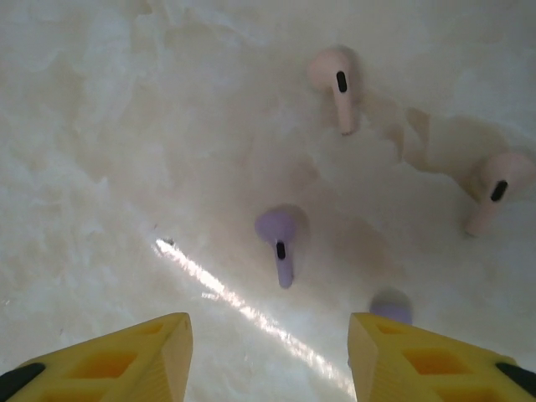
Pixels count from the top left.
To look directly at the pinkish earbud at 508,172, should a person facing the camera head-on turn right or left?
Left.
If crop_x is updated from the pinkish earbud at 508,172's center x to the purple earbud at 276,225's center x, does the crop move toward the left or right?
Left.
